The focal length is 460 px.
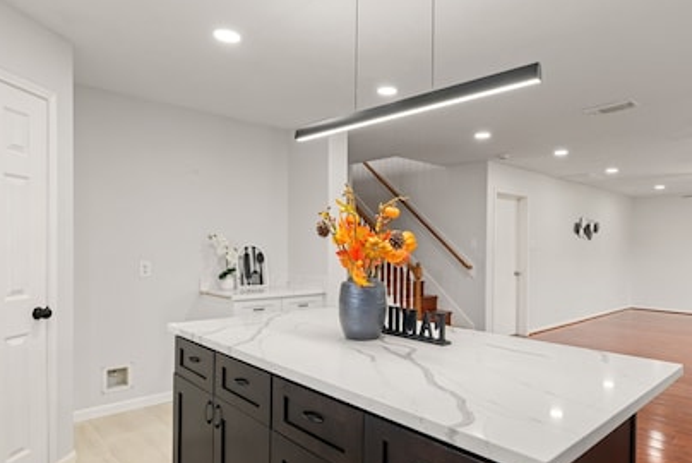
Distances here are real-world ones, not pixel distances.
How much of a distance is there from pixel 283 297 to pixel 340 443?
2.78 m

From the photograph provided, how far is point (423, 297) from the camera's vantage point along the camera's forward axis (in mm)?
6669

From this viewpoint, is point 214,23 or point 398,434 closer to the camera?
point 398,434

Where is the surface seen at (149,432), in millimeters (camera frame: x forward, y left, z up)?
(3401, 1376, -1438)

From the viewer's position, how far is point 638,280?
9.60 metres

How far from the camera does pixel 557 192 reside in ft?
24.6

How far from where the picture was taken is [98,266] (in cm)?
377

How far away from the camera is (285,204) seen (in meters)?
4.79

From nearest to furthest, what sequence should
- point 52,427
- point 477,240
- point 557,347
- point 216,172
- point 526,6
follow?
1. point 557,347
2. point 526,6
3. point 52,427
4. point 216,172
5. point 477,240

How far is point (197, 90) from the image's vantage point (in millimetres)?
3725

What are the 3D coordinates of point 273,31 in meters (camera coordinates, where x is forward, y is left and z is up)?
(2.70, 0.39, 1.11)

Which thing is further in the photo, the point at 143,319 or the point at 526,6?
the point at 143,319

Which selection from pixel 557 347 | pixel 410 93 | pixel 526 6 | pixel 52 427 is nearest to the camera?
pixel 557 347

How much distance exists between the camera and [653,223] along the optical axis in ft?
30.8

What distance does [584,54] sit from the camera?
8.98ft

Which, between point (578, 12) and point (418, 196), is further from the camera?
point (418, 196)

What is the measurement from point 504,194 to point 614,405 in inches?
229

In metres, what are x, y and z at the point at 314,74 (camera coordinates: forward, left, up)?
(3.28, 0.20, 1.07)

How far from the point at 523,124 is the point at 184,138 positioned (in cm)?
309

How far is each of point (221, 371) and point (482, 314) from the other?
16.4ft

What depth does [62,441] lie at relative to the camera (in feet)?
9.48

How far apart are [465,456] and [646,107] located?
12.5 feet

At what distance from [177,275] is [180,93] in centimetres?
150
